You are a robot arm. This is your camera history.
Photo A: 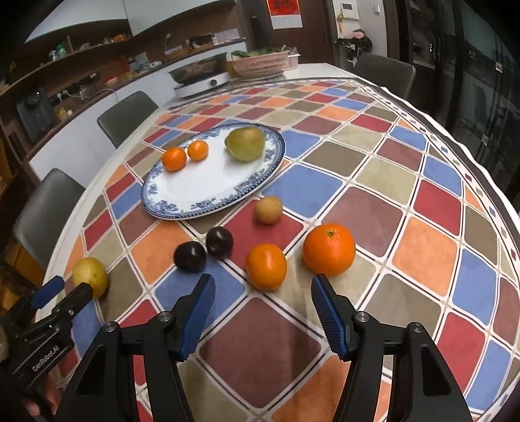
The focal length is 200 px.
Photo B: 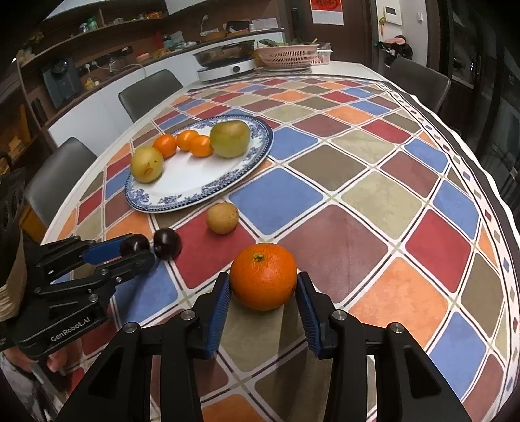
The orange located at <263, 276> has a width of 1.5 inches.
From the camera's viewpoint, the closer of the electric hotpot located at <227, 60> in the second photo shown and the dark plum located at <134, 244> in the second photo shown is the dark plum.
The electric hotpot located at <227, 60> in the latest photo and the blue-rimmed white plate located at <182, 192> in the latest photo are 26.8 inches apart.
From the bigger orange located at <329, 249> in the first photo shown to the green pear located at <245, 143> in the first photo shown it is 6.5 inches.
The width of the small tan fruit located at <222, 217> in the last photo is 1.1 inches.
